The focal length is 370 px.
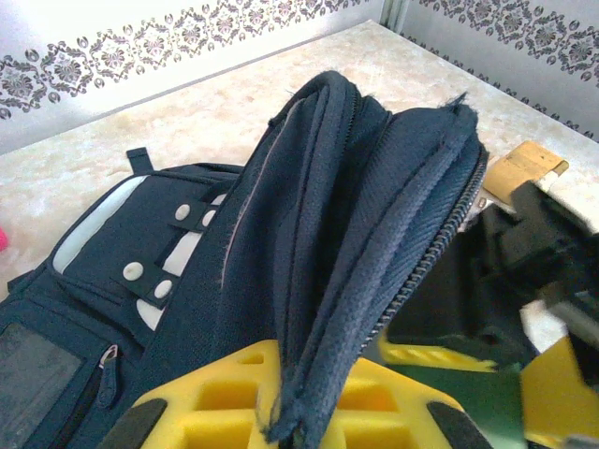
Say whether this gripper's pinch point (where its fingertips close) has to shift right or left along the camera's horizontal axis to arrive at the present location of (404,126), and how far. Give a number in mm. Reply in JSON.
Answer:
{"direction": "right", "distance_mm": 25}

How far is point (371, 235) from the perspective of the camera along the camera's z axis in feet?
0.220

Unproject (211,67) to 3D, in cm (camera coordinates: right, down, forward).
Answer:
(-13.4, -26.1, 59.8)

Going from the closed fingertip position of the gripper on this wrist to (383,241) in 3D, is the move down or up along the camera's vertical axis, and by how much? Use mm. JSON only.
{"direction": "up", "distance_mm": 32}

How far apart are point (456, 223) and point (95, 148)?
516 mm

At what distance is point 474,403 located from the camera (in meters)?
0.175

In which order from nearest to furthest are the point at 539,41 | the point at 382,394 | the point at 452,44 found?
the point at 382,394 → the point at 539,41 → the point at 452,44

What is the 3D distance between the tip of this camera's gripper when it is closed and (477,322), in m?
0.073

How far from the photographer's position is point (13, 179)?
1.454ft

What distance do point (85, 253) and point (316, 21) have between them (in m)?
0.595

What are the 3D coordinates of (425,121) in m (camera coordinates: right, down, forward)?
(0.030, -0.024, 0.082)

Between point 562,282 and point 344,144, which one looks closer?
point 344,144

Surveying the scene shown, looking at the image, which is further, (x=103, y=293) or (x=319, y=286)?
(x=103, y=293)

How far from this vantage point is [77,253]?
30.3 centimetres

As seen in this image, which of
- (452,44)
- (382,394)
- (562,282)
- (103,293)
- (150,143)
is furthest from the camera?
(452,44)

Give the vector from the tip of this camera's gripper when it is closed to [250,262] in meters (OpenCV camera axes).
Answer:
(-0.014, -0.024, 0.018)

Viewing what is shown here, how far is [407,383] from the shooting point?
0.070m

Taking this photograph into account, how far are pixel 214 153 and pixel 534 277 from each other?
0.423 metres

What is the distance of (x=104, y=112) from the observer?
529 millimetres

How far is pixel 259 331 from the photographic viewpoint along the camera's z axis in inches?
4.27

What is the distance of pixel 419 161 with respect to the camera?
74 mm

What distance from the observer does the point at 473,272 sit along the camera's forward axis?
14.5 cm

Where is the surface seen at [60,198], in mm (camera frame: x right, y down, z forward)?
(-274, -34, 430)

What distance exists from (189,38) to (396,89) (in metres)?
0.337

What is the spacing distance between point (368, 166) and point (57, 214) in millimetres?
438

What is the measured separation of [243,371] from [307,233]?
0.031 meters

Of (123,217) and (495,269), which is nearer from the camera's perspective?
(495,269)
